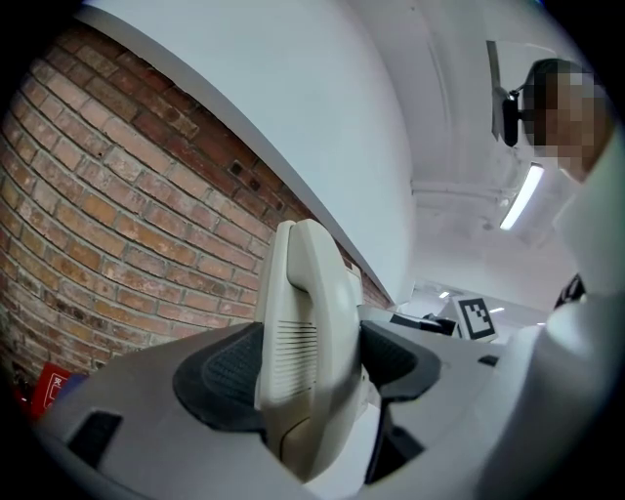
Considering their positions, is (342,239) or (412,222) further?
(412,222)

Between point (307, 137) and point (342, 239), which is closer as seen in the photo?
point (307, 137)

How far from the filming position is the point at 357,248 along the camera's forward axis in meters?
0.761

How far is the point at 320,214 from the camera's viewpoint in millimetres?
577

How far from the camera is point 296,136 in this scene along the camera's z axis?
1.177 feet

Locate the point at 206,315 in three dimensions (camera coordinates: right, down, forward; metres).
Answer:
(-0.347, 0.217, 0.401)

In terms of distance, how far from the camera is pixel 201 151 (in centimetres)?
30.9

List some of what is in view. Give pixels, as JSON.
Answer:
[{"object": "pale handset", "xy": [304, 322]}]

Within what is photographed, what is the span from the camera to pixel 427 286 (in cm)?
406.6

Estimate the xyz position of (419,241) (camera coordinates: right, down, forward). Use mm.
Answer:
(2308, -181, 2777)

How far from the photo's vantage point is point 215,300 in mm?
419

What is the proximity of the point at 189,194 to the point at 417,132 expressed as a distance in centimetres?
229.0

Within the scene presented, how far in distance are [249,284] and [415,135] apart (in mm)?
2330

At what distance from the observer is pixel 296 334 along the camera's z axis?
3.36 inches

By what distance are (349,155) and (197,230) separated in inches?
24.61

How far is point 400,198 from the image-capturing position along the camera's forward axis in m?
1.326

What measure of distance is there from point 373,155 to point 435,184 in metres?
1.562

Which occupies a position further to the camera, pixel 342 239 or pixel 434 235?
pixel 434 235
